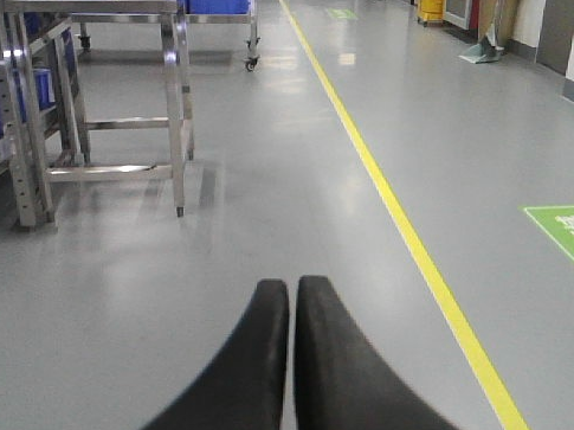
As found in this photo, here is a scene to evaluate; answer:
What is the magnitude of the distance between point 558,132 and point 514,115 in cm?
30.7

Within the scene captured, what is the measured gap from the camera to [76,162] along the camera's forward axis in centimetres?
261.2

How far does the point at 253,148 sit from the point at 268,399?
2749 mm

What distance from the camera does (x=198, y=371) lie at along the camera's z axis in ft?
4.828

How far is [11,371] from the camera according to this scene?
1475 mm

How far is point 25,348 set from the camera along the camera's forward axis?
1.546m

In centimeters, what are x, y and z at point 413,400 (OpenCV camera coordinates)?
(1.7, 2.4, 7.8)

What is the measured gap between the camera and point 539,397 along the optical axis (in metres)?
1.397

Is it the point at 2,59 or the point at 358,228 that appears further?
the point at 358,228

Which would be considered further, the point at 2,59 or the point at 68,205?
the point at 68,205

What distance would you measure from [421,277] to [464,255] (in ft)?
0.724

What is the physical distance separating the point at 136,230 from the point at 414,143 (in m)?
1.454

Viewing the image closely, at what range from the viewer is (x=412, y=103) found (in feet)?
11.370

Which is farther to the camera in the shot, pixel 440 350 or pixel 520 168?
pixel 520 168

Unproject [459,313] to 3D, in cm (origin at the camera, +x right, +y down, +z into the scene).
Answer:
(48.8, 27.5, 167.3)

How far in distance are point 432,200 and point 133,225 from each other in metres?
1.149

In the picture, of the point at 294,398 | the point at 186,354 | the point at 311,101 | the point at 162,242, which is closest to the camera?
the point at 294,398

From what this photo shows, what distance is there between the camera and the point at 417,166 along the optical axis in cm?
261.4

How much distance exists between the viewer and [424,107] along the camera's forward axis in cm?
341.9

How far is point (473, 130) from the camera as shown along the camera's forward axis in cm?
305.4

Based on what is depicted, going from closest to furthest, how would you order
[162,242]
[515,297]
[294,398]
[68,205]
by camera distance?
[294,398] → [515,297] → [162,242] → [68,205]

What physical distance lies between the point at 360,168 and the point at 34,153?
4.341ft

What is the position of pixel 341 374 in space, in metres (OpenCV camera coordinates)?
(0.008, 0.022, 0.083)
